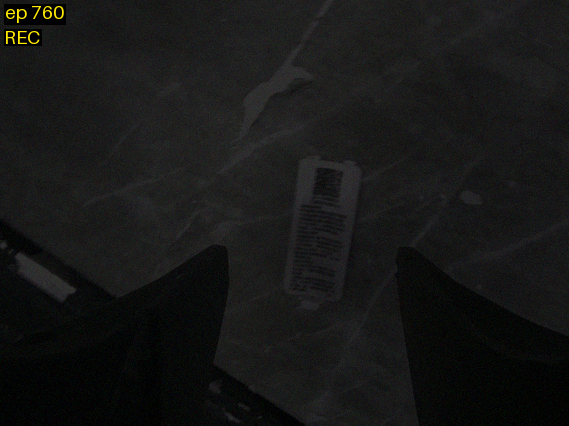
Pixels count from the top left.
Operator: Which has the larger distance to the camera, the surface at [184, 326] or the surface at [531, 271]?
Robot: the surface at [531, 271]
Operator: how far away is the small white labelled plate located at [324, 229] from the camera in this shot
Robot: 18.1 cm
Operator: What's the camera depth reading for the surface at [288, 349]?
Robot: 20.5 cm
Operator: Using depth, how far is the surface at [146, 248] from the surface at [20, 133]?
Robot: 7.0 cm
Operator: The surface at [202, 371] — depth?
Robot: 12.3 cm
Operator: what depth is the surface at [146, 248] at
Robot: 20.2 cm
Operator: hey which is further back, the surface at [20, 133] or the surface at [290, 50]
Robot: the surface at [20, 133]
